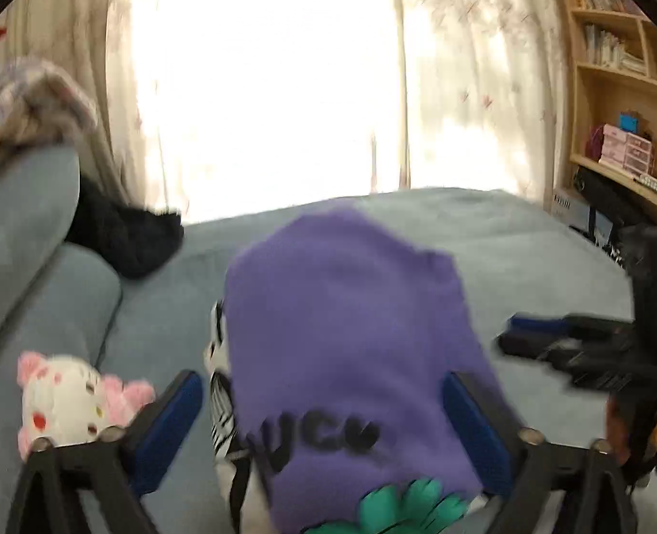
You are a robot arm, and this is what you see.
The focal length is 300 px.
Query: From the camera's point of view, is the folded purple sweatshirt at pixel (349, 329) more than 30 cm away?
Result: no
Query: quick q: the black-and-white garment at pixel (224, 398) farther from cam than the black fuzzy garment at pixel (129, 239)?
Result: no
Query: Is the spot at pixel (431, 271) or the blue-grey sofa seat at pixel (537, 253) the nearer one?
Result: It looks like the spot at pixel (431, 271) is nearer.
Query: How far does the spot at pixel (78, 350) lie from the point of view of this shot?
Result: It's 35.3 cm away.
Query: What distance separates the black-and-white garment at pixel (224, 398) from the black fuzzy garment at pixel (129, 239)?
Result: About 70.4 cm, straight-line.
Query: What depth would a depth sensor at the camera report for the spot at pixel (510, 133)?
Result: Roughly 101.6 cm from the viewpoint.
